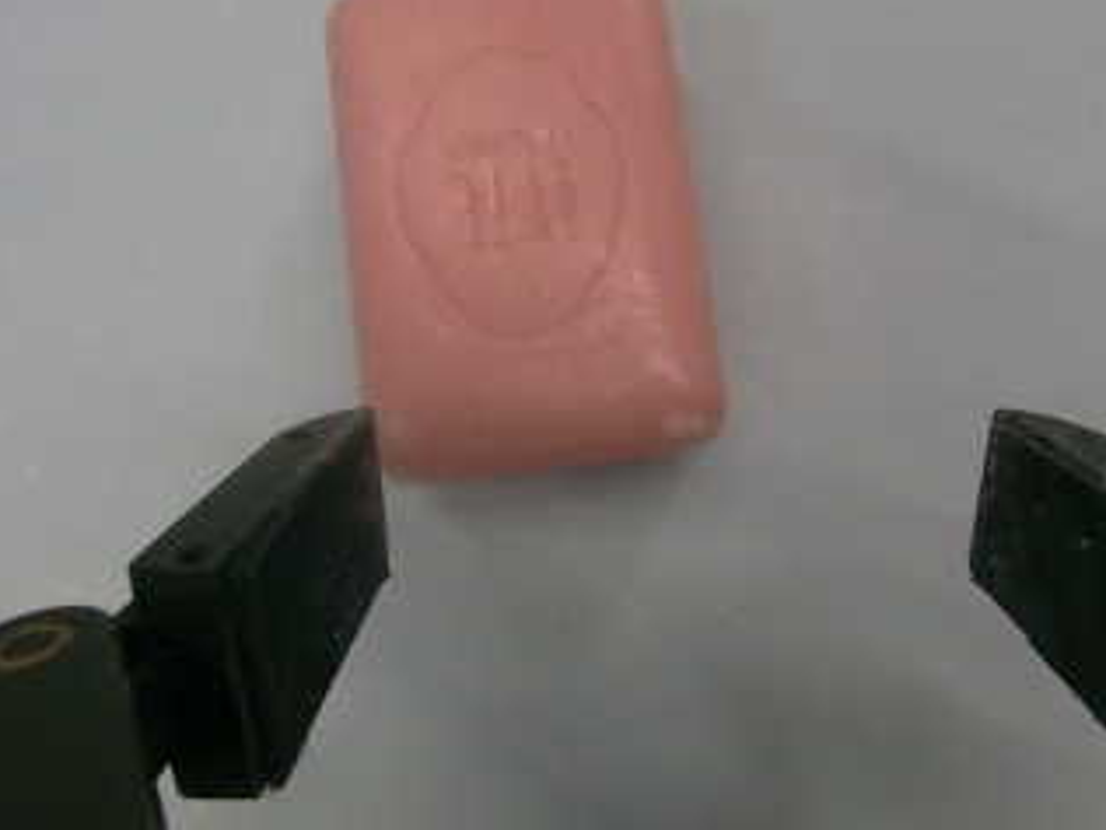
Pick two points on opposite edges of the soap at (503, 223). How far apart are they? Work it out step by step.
True size ≈ 5.1 cm
Edges: (348, 241), (693, 203)
Size in the image = sqrt((693 - 348)^2 + (241 - 203)^2) = 347 px
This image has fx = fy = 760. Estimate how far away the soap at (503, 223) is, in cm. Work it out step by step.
Distance = focal length * true size / size in the image = 760 * 5.1 / 347 = 11.2 cm
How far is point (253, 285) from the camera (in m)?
0.14
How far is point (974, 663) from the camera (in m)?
0.12
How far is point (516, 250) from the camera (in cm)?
10.8
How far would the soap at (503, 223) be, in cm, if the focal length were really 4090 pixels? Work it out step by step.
Distance = focal length * true size / size in the image = 4090 * 5.1 / 347 = 60.1 cm
